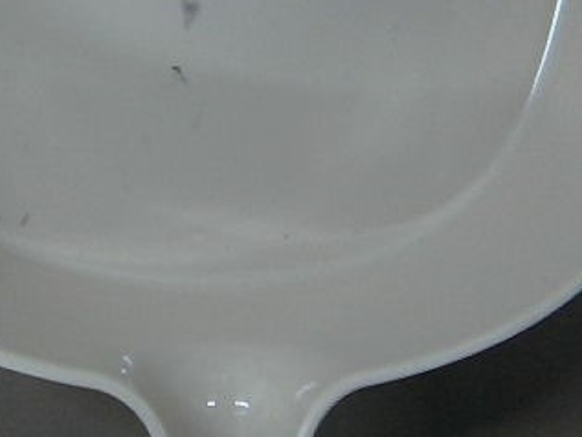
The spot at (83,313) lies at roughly 213 mm from the camera.
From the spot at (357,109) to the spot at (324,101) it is 10 mm.
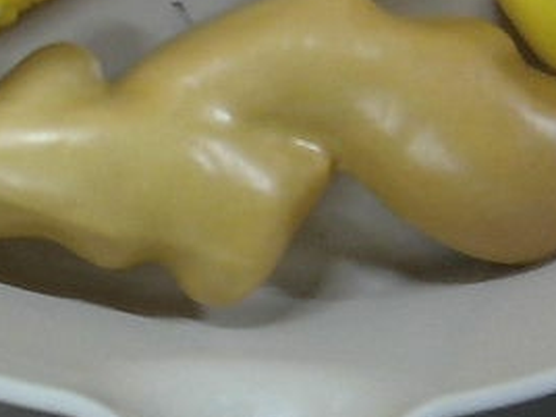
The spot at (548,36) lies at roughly 184 mm from the camera.
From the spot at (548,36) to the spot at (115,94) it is 79 mm.
